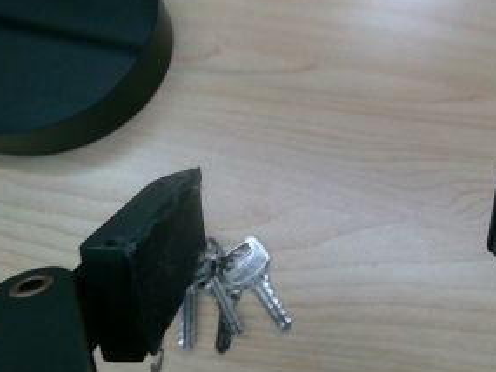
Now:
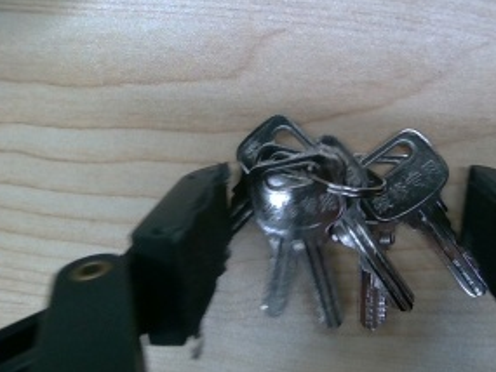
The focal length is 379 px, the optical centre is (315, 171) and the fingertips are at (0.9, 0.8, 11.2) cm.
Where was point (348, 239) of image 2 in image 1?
[216, 294]
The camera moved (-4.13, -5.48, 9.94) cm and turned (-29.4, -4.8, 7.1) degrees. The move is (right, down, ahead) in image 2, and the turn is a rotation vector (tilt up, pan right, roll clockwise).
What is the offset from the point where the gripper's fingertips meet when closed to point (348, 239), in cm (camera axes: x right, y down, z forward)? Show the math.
Match in image 1: (216, 294)
Lens distortion: small
Without the rotation = (216, 294) rotated by (29.4, 4.8, -7.1) degrees = (256, 103)
Disparity in y = 103 - 239 = -136 px
Pixels from centre = 103 - 171 = -68 px
Depth = (focal length * move down - pixels from centre * move ahead) / disparity = (379 * (-5.48) - (-68) * 9.94) / (-136) = (-2076.92 - (-675.92)) / (-136) = -1401 / (-136) = 10.3 cm
Right of the camera = (x - centre x) * depth / focal length = (348 - 315) * 10.3 / 379 = 0.9 cm
Down from the camera = (y - centre y) * depth / focal length = (239 - 171) * 10.3 / 379 = 1.8 cm
Offset = (right, down, depth) - fingertips = (0.9, 1.8, 10.3) - (0.9, 0.8, 11.2) = (0.0, 1.0, -0.9) cm
Between the fingers? yes
